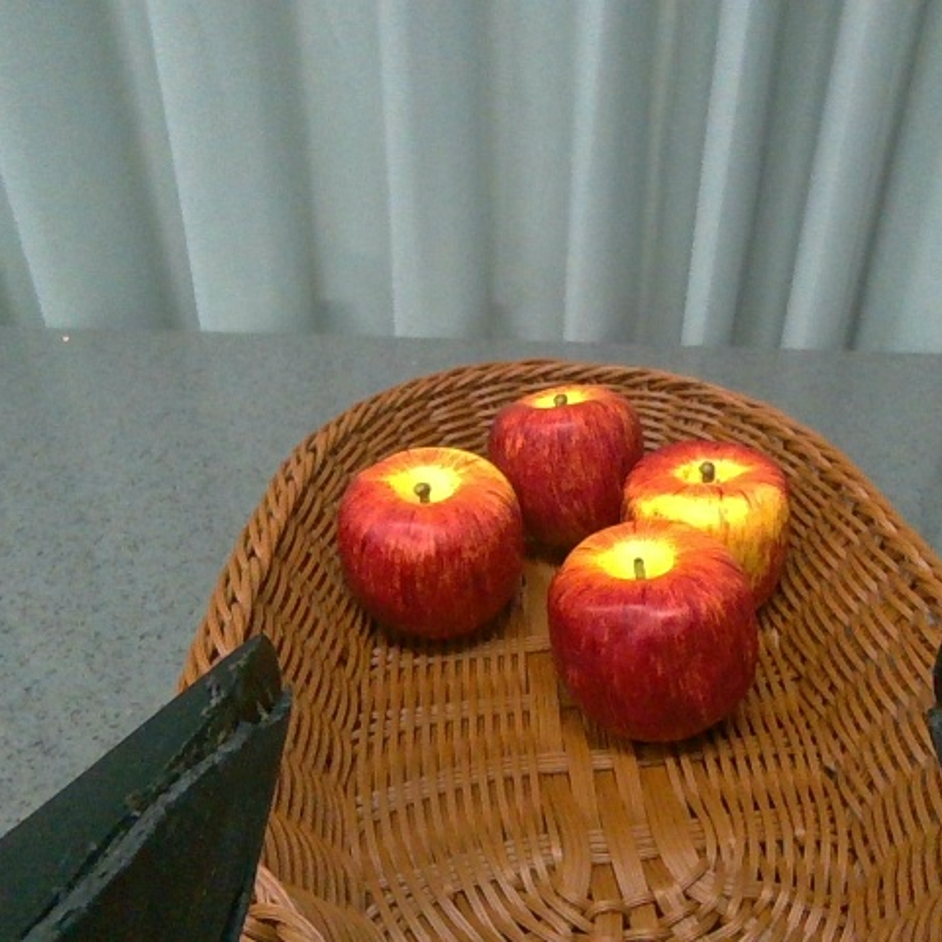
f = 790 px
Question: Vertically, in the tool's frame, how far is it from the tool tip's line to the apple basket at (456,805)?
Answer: 0.142 m down

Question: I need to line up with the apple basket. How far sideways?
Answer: 0.030 m to the left

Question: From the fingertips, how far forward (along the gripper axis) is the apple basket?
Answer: approx. 0.085 m

